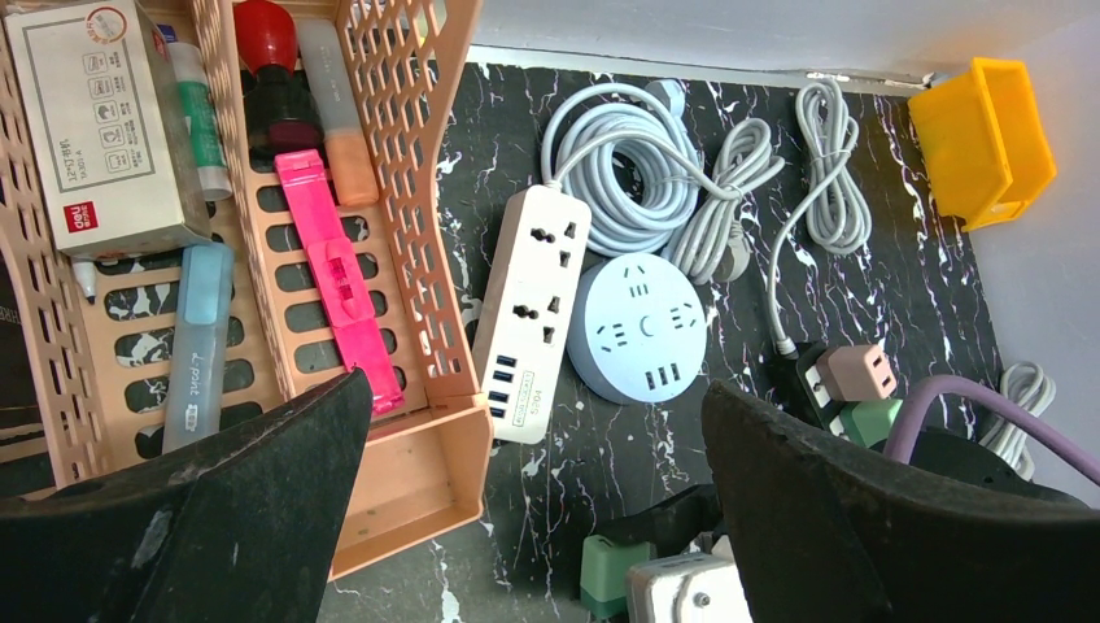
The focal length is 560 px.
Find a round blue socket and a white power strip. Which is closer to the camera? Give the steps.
Round blue socket: at (640, 327), depth ≈ 39.6 cm
White power strip: at (532, 312), depth ≈ 35.0 cm
Compare the depths: 35.0 < 39.6
Closer: white power strip
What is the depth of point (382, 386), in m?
0.323
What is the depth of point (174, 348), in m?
0.277
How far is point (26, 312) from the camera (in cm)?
20.0
